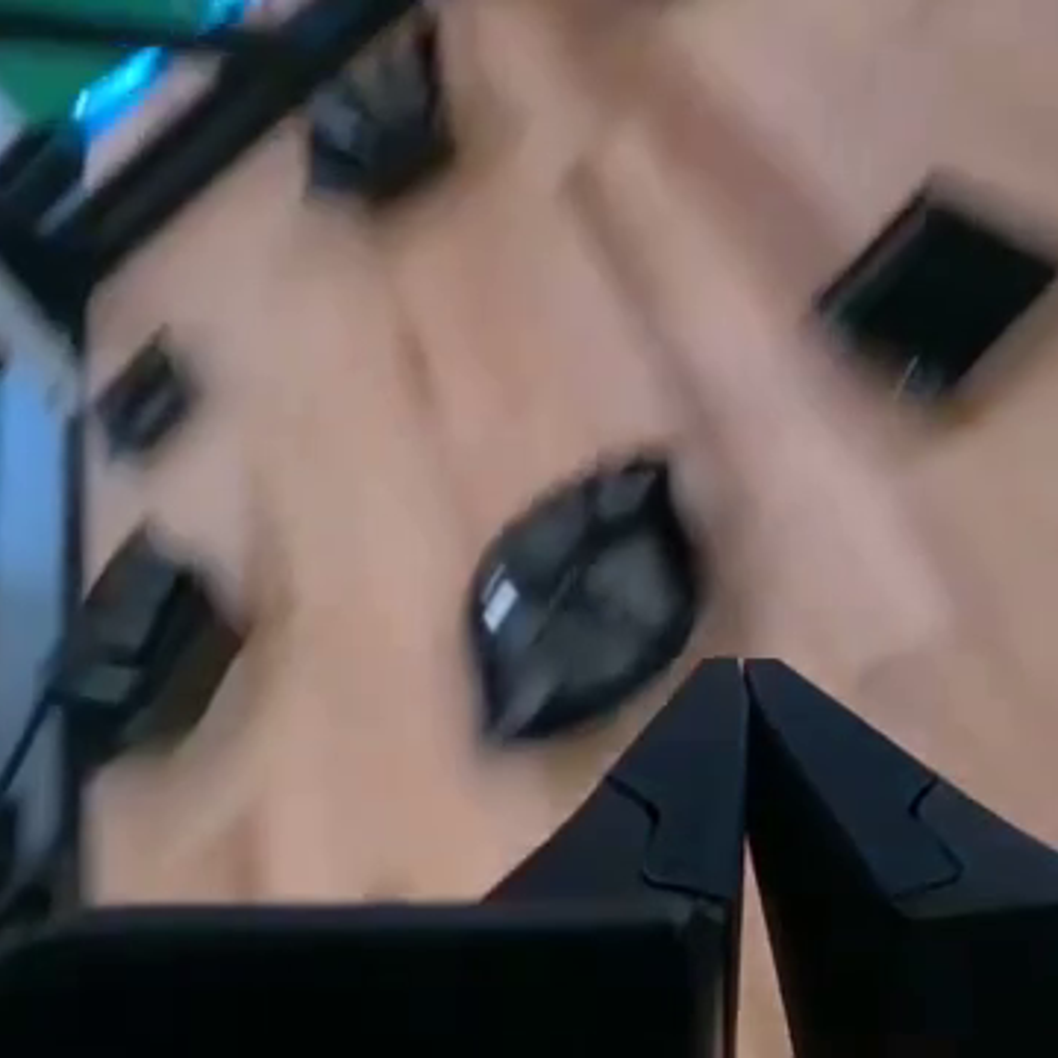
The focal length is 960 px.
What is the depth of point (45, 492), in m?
0.547
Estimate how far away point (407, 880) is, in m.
0.325
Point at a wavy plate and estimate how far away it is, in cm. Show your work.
Location: (580, 598)
Edges: (472, 632), (694, 565)
Span in the image = sqrt((694 - 472)**2 + (632 - 565)**2) = 232 px
True span ~ 7.9 cm
Distance = focal length * true span / span in the image = 960 * 7.9 / 232 = 32.7 cm
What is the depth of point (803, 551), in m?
0.302
